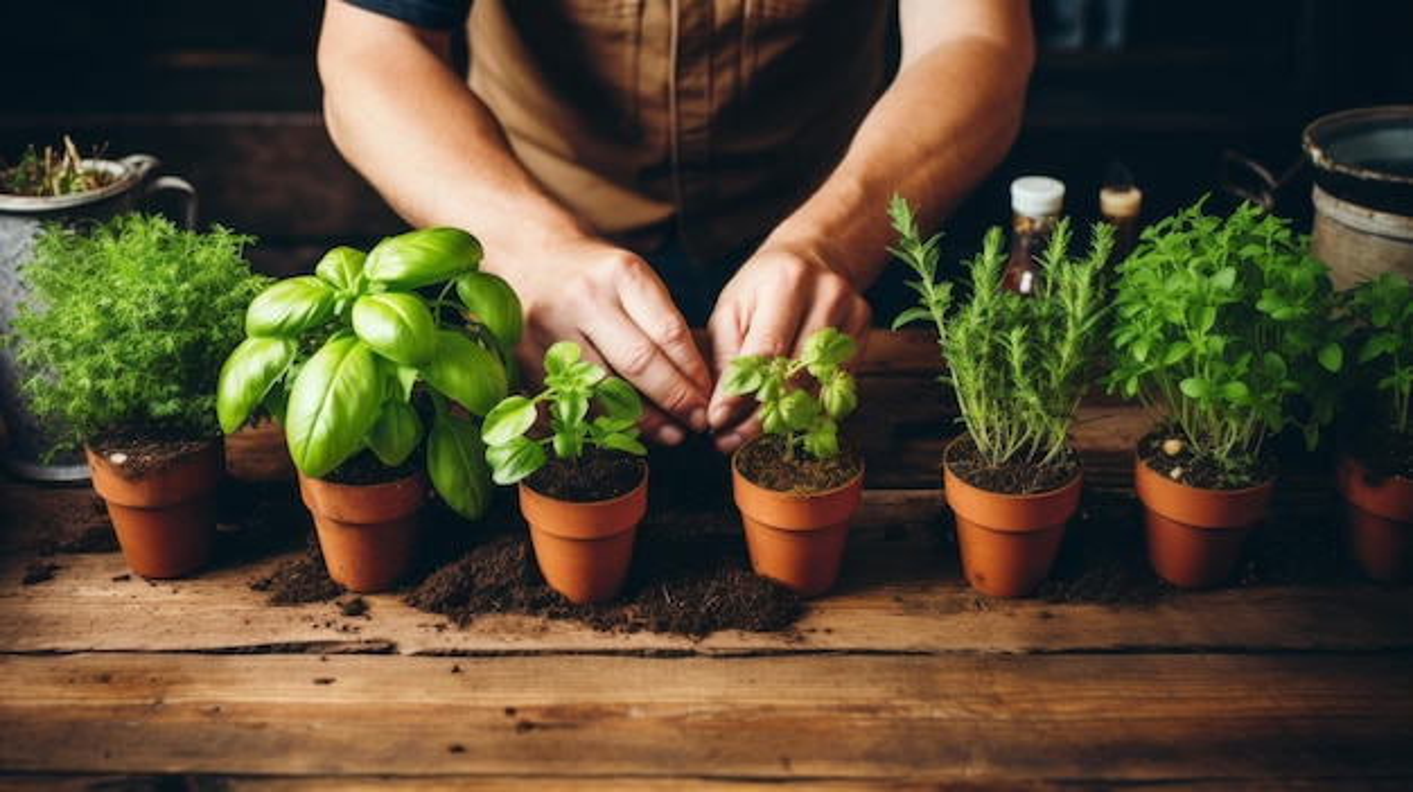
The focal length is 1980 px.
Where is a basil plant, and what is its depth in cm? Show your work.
Position in the image: (382, 359)
Opposite edges: (222, 375), (513, 346)
Size in the image = √((513 − 222)² + (375 − 346)²) = 292 px
Actual size ≈ 17.6 cm
Distance = focal length × actual size ÷ size in the image = 1980 × 17.6 ÷ 292 = 119.3 cm
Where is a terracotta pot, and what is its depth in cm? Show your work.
Position in the image: (1007, 533)
Opposite edges: (946, 499), (1057, 551)
Size in the image = √((1057 − 946)² + (551 − 499)²) = 123 px
Actual size ≈ 7.6 cm
Distance = focal length × actual size ÷ size in the image = 1980 × 7.6 ÷ 123 = 122.3 cm
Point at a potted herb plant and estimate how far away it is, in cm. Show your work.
Position in the image: (1012, 396)
Opposite edges: (998, 229), (1016, 594)
Size in the image = √((1016 − 998)² + (594 − 229)²) = 365 px
Actual size ≈ 22.6 cm
Distance = focal length × actual size ÷ size in the image = 1980 × 22.6 ÷ 365 = 122.6 cm
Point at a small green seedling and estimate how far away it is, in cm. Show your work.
Position in the image: (563, 416)
Opposite edges: (486, 450), (633, 389)
Size in the image = √((633 − 486)² + (450 − 389)²) = 159 px
Actual size ≈ 9.5 cm
Distance = focal length × actual size ÷ size in the image = 1980 × 9.5 ÷ 159 = 118.3 cm
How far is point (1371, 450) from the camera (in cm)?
125.4
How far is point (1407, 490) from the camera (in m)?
1.229
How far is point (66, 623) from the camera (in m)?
1.232
